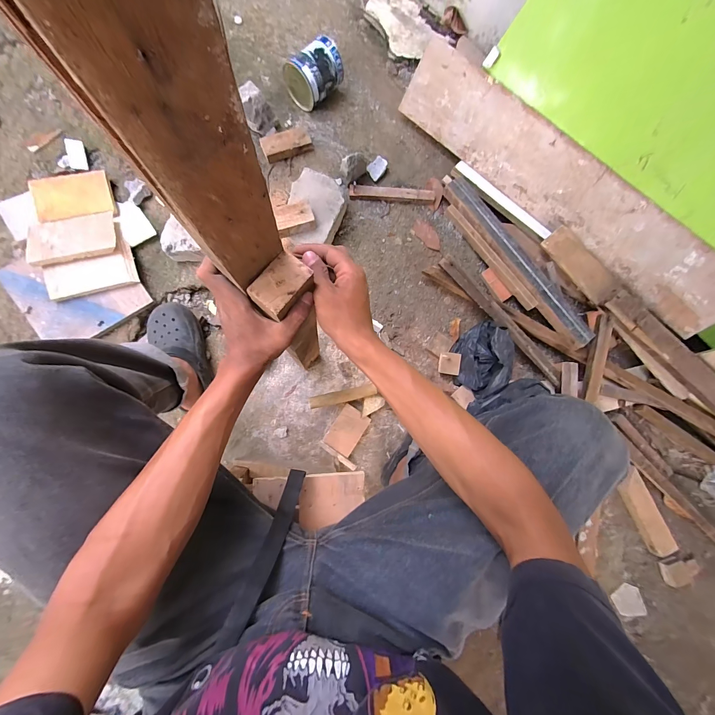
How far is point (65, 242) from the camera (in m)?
0.73
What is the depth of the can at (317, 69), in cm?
84.7
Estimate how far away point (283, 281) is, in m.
0.31
